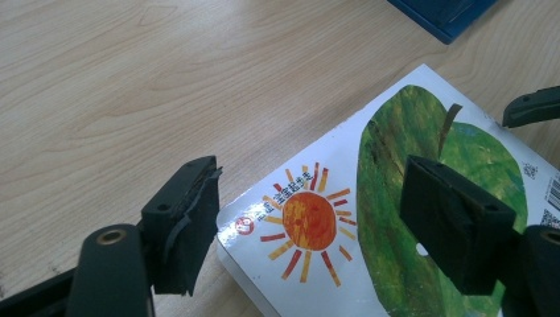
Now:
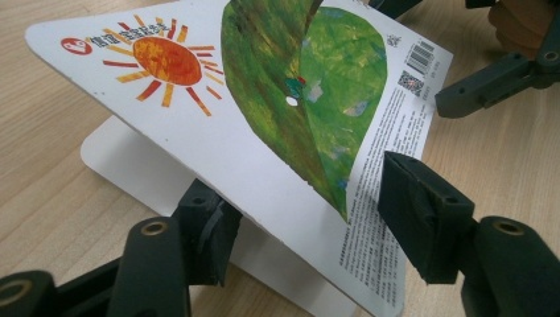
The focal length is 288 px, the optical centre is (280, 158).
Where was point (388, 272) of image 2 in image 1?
out of view
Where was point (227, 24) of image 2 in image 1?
[364, 154]
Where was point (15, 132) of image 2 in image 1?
hidden
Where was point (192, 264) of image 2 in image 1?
on the gripper
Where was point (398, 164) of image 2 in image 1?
on the gripper
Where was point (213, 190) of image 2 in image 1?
out of view
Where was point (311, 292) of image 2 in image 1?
out of view
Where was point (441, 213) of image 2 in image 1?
on the gripper
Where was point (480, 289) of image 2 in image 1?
on the gripper
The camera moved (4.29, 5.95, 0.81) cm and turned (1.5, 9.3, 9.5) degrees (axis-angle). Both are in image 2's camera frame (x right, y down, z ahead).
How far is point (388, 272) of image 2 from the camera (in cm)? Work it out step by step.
Same point in image 1: out of view, so can't triangulate
Depth ~ 8.7 cm
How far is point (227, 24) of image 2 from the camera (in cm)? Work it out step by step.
Same point in image 1: (364, 154)
Lens distortion: small
With the camera's turn undone = (364, 154) rotated by (-1.5, -9.3, -9.5) degrees = (314, 152)
Parallax in y = 152 - 24 = 128 px
Pixels from centre = 152 - 158 = -6 px
Depth = (focal length * move down - pixels from centre * move ahead) / parallax = (288 * 5.95 - (-6) * 0.81) / 128 = (1713.6 - (-4.86)) / 128 = 1718.46 / 128 = 13.4 cm
